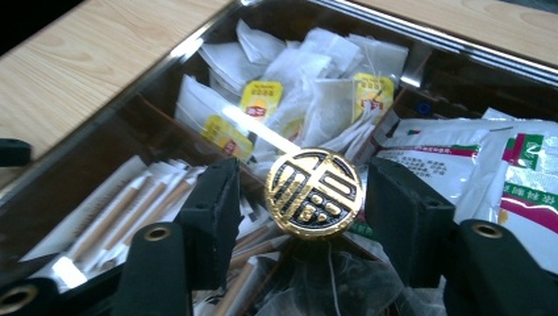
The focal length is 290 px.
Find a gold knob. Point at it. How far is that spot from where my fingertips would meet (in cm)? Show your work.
Where the fingertips would meet: at (301, 174), depth ≈ 11.2 cm
Gold knob: at (313, 191), depth ≈ 9.8 cm
Forward = object depth − fingertip depth = 9.8 − 11.2 = -1.4 cm
Right of the fingertips ≈ 0.3 cm
Down from the fingertips ≈ 0.5 cm
Straight-line distance = √(forward² + right² + down²) = √((-1.4)² + 0.3² + 0.5²) = 1.5 cm
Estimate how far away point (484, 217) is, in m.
0.117
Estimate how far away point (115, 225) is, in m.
0.149
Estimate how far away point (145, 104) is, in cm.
16.7
